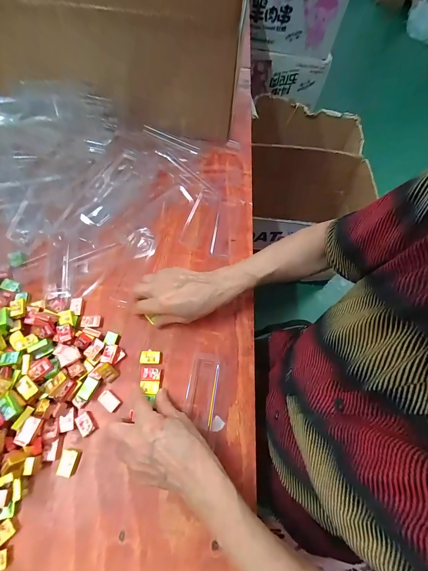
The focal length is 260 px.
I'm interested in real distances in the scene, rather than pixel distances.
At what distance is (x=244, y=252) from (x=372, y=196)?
3.484ft

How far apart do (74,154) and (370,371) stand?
0.520m

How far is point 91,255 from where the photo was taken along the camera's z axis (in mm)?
418

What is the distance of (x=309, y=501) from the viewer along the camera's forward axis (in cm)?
33.2

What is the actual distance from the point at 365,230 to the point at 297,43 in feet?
5.966

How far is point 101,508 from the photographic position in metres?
0.299

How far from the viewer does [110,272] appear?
422 millimetres

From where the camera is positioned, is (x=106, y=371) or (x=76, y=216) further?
(x=76, y=216)

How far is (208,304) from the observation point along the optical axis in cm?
33.7

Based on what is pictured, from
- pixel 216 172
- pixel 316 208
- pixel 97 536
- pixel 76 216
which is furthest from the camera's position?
pixel 316 208

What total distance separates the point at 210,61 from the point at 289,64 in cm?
146.4

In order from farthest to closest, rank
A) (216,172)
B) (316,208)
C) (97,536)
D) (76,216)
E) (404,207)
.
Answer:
1. (316,208)
2. (216,172)
3. (76,216)
4. (97,536)
5. (404,207)

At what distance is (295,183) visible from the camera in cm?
109.0

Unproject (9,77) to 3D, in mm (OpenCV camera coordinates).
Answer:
(-411, -419, 532)

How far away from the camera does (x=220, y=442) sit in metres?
0.331

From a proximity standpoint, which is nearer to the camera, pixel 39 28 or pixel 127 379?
pixel 127 379

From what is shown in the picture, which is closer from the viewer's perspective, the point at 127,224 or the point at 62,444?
the point at 62,444

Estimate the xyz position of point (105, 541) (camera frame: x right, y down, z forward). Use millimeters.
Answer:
(-118, 277, 286)

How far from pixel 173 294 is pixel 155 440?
6.35 inches

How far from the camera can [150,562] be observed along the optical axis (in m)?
0.277

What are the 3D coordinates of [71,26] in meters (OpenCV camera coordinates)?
(-0.228, -0.414, 0.423)

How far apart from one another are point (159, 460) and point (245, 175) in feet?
1.604

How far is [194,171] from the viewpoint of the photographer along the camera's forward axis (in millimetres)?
510
